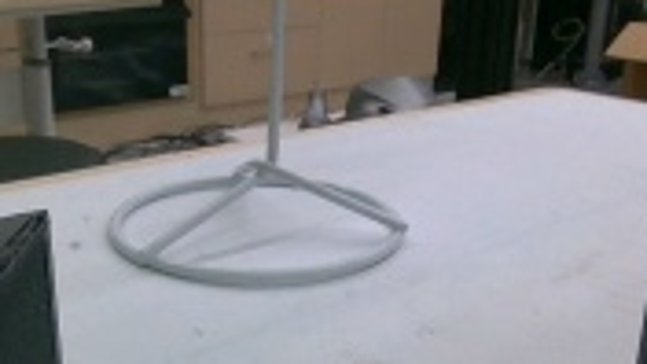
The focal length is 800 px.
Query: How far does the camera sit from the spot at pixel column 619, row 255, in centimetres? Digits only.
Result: 36.3
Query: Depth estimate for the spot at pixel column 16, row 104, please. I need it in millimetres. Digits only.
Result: 2006
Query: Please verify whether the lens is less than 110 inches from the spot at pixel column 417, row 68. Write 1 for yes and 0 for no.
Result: 0
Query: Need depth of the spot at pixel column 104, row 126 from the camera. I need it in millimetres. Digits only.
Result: 2882
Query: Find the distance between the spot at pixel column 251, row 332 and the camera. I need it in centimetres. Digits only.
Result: 28.2
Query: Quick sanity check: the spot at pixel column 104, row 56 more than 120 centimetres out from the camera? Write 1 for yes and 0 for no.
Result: 1
